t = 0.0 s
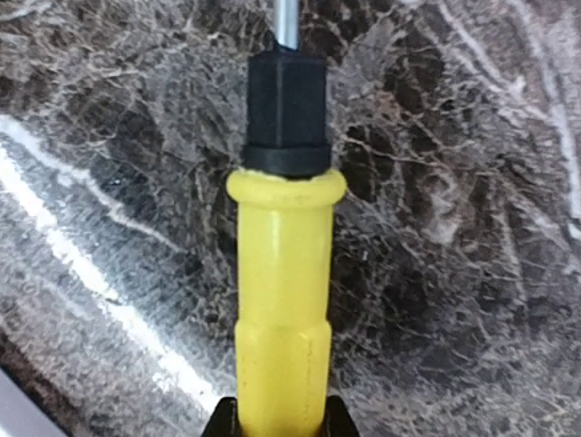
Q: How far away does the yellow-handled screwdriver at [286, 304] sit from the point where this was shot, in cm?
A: approx. 8.1 cm
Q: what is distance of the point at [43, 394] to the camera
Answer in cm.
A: approx. 12.6 cm
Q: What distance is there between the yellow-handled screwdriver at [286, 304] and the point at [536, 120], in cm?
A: approx. 9.2 cm
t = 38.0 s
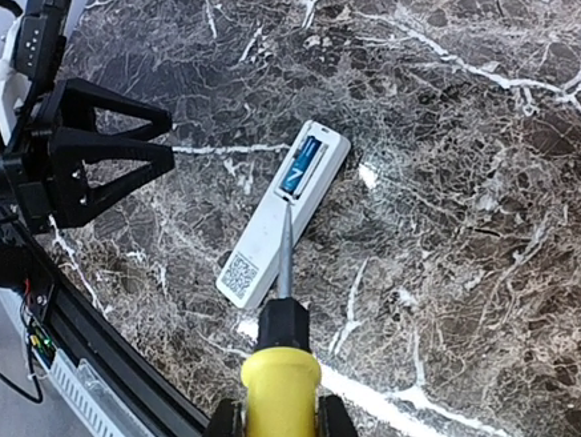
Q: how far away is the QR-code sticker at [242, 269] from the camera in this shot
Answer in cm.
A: approx. 34.2 cm
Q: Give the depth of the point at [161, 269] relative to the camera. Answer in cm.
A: approx. 42.1 cm
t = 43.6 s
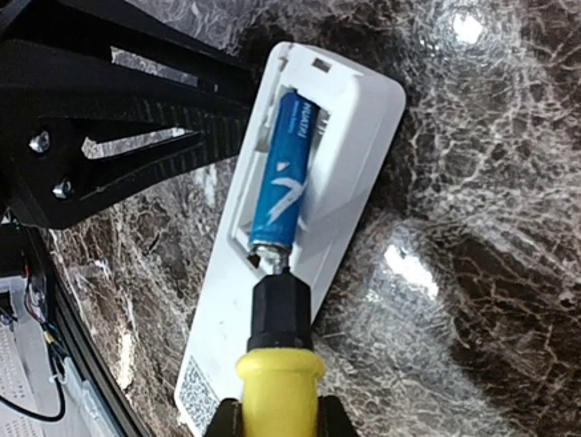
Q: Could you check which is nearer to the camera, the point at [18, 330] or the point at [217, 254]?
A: the point at [217, 254]
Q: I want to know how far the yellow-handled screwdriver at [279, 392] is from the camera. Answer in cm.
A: approx. 8.3 cm
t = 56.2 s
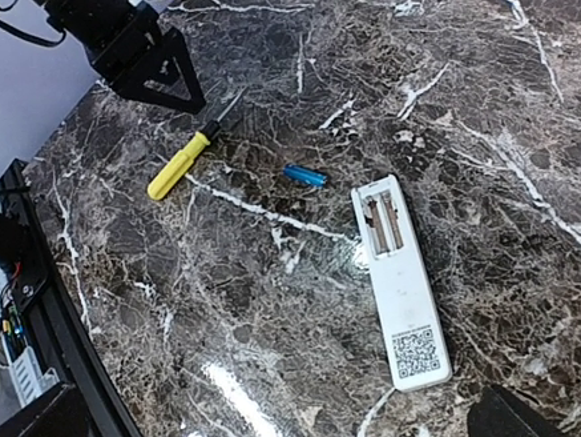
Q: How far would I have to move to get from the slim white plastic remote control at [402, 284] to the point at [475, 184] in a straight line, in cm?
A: approx. 9.5 cm
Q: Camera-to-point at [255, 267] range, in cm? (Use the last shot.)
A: approx. 36.6 cm
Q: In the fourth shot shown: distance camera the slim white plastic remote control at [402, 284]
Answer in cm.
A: approx. 28.5 cm
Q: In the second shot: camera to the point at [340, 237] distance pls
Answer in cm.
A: approx. 32.7 cm
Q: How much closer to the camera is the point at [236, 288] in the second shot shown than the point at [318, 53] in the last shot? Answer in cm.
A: 9.9 cm
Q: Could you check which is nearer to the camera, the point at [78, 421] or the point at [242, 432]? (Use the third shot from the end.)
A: the point at [242, 432]
